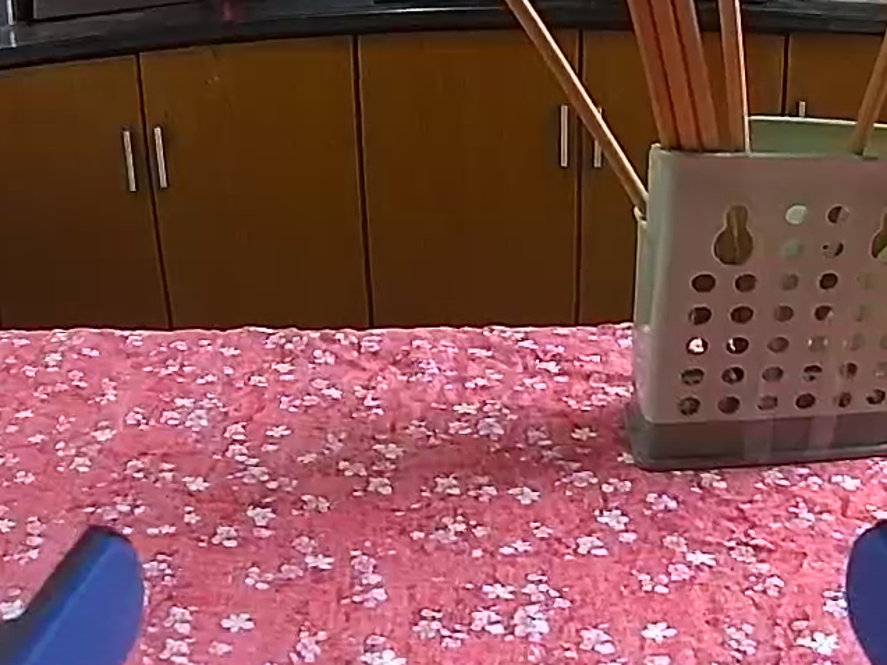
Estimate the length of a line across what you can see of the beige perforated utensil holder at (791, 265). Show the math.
True size ~ 15.5 cm
Edge pixels: (778, 461), (807, 118)
Size in pixels = sqrt((807 - 778)**2 + (461 - 118)**2) = 344 px
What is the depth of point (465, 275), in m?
1.53
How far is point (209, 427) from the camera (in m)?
0.40
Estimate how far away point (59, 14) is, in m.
1.71
